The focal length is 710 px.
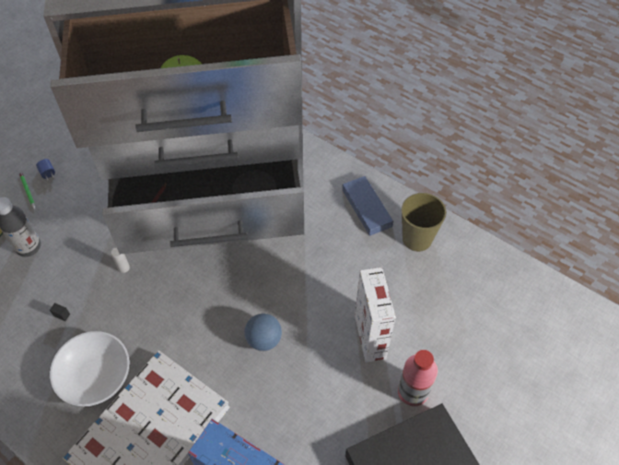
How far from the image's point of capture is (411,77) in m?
2.507

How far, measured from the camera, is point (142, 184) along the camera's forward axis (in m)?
1.298

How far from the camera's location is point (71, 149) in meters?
1.535

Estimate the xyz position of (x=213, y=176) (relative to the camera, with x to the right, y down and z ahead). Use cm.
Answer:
(-17.8, -10.3, 130.7)

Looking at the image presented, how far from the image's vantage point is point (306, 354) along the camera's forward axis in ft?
4.186

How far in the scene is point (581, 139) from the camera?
92.49 inches

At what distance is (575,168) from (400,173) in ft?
1.800

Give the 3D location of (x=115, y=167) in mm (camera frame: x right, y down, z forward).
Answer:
(-307, -103, 1114)

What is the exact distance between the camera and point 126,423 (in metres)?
1.181

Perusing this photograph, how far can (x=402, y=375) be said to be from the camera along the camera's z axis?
3.839 ft

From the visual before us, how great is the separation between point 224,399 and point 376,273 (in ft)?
1.099

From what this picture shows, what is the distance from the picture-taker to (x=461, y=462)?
1130 mm

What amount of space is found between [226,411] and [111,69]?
1.955 ft

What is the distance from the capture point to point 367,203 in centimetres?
142.9

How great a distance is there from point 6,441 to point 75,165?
595mm

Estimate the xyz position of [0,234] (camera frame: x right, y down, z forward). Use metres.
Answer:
(-0.624, 0.005, 1.409)

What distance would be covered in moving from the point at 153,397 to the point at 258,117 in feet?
1.731

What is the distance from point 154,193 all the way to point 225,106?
0.390 meters
